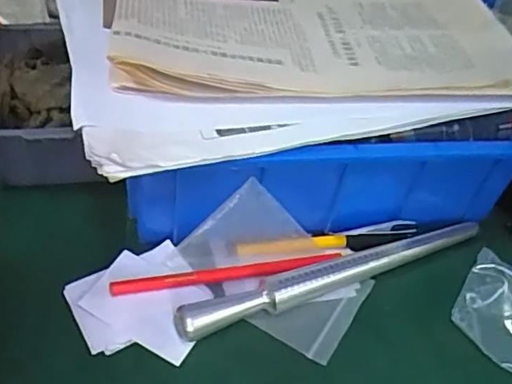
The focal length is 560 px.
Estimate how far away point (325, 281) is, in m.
0.369
